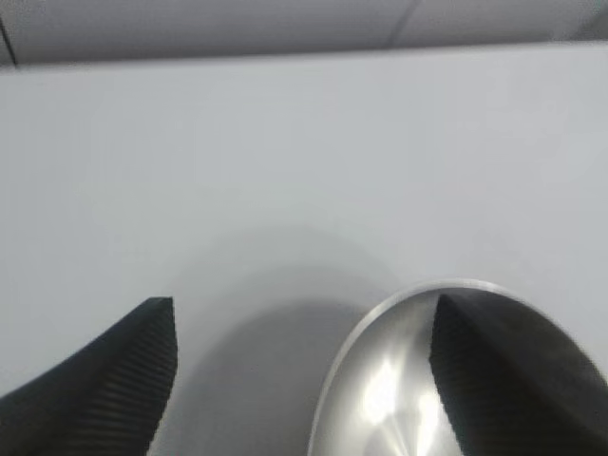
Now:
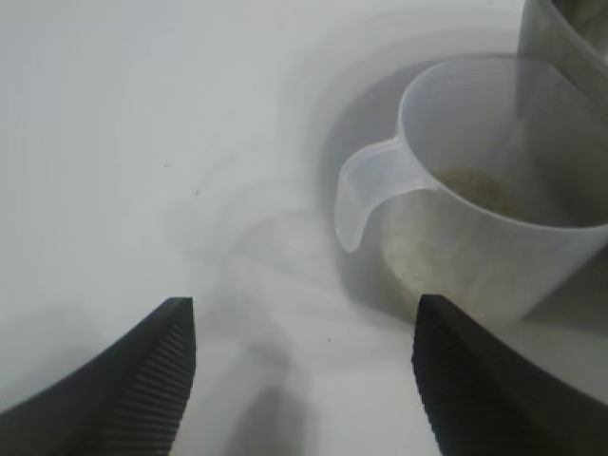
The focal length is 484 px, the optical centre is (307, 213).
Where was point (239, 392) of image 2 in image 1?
out of view
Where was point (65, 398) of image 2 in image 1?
on the gripper
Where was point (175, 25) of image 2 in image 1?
[59, 288]
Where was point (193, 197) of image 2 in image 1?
out of view
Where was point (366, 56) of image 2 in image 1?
[226, 335]
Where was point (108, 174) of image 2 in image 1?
out of view
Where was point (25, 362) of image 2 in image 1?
out of view
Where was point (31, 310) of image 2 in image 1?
out of view
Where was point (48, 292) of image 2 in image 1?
out of view
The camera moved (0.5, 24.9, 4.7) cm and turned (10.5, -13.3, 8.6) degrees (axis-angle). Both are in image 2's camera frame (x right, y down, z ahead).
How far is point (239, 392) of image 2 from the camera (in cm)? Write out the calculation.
In image 1: out of view, so can't triangulate
Estimated depth: about 17.3 cm
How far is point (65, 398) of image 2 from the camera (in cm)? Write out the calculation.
In image 1: it moves with the camera, so can't triangulate
Estimated depth: about 7.5 cm
